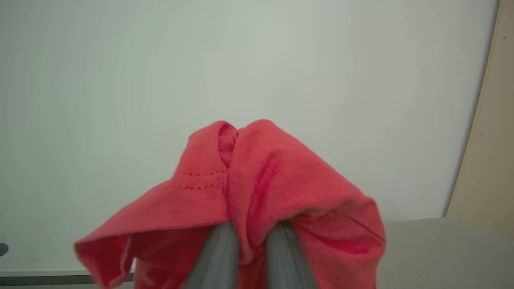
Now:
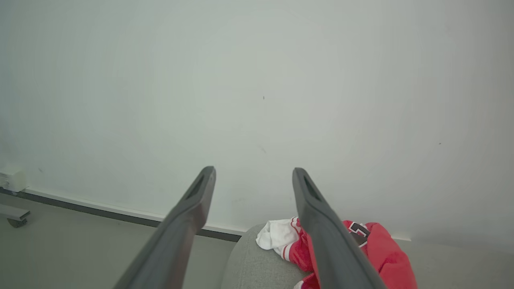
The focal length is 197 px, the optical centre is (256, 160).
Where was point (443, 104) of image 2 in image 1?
[328, 129]
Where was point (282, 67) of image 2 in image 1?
[211, 109]
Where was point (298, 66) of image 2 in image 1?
[224, 108]
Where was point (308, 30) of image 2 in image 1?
[228, 83]
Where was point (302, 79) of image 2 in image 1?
[228, 118]
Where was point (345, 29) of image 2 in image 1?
[254, 83]
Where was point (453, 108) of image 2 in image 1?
[335, 131]
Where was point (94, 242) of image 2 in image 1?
out of view
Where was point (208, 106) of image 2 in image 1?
[146, 145]
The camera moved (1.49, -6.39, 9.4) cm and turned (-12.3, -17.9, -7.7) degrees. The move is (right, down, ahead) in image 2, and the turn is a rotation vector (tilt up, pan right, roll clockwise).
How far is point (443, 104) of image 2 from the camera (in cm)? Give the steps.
Same point in image 1: (328, 129)
Lens distortion: too large to triangulate
Depth by eye ≈ 51.1 cm
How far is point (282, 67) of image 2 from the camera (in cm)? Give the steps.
Same point in image 1: (211, 109)
Lens distortion: small
With the camera's turn undone = (211, 109) rotated by (12.3, 17.9, 7.7) degrees = (283, 60)
Shift in y = 60 - 67 = -7 px, too small to triangulate
Depth by eye ≈ 53.3 cm
